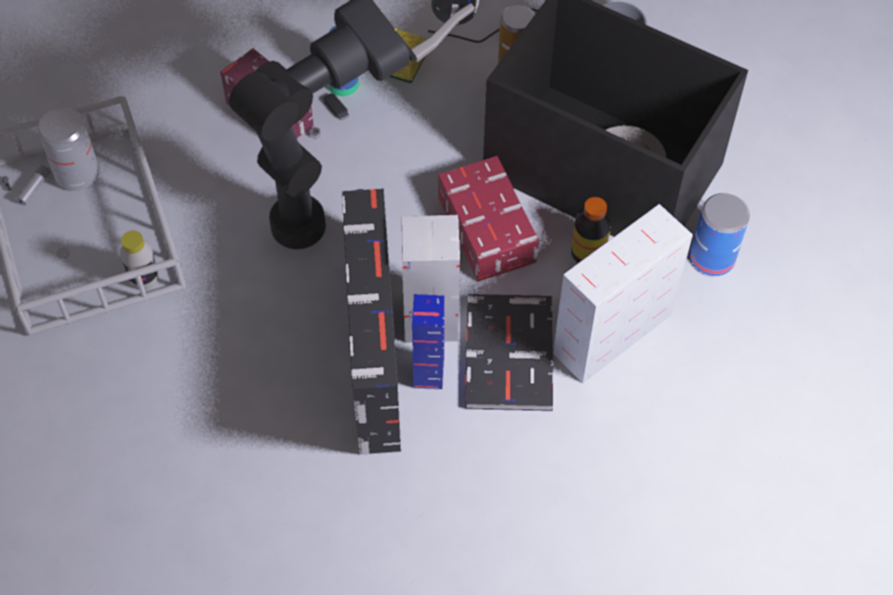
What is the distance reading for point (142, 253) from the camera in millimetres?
2096

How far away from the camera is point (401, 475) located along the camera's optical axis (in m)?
2.015

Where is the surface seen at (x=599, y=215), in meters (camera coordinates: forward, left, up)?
(2.090, -0.210, 0.113)

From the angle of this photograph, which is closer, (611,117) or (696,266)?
(696,266)

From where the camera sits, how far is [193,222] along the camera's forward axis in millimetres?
2219

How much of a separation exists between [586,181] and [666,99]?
7.66 inches

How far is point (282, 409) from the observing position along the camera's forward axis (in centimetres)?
206.5

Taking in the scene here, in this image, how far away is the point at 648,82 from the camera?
2210mm

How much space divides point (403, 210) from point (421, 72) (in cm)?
26.1

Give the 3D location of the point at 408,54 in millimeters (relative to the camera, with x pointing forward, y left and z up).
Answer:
(2032, 50, 324)

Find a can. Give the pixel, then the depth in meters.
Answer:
(68, 149), 2.157 meters

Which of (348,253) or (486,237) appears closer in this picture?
(348,253)

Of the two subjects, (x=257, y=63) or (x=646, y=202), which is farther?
(x=257, y=63)

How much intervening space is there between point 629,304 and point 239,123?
697 mm

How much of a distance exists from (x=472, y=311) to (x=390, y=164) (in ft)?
0.954

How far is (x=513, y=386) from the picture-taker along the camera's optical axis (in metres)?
2.066

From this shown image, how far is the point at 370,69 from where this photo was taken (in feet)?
6.731

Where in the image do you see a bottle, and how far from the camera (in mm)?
(138, 257), 2095 mm

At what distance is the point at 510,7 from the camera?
2257 mm
